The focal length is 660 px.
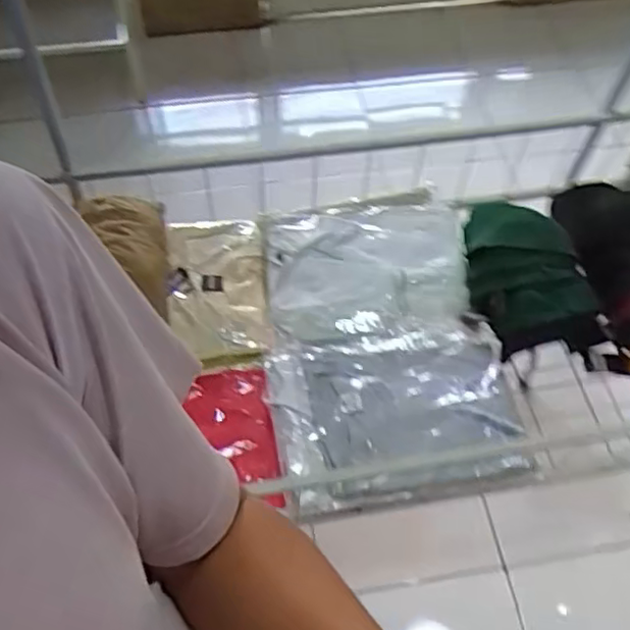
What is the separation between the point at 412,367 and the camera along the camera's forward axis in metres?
1.120

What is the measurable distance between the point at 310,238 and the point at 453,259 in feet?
0.888

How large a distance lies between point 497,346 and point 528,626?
677mm

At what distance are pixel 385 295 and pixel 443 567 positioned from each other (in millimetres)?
668

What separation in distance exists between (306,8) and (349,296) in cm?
144.8

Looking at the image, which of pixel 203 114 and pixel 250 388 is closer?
pixel 250 388

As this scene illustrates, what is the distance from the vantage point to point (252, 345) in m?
1.140

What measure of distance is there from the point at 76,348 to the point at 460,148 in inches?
76.09

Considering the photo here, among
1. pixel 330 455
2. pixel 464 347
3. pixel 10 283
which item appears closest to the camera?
pixel 10 283

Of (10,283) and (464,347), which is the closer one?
(10,283)

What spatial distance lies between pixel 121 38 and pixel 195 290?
1137 millimetres

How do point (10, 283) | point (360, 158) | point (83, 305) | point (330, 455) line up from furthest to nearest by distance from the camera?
point (360, 158) → point (330, 455) → point (83, 305) → point (10, 283)

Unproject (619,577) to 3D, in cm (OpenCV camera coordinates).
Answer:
(63.8, 55.0, 139.4)

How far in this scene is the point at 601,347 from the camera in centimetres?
118.4

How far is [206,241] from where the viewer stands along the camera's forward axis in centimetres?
122.4

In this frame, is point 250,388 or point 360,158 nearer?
point 250,388

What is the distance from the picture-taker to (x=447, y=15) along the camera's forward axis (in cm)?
252.3

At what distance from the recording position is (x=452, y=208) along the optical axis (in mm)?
1321

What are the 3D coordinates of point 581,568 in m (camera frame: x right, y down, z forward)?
(0.573, 0.544, 1.428)

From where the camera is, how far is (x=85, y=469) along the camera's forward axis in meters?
0.277

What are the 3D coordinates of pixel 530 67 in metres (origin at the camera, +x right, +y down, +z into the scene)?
(0.834, -0.956, 2.571)

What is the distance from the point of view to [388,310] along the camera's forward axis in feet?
3.916

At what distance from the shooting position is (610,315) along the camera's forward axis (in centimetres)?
116.0
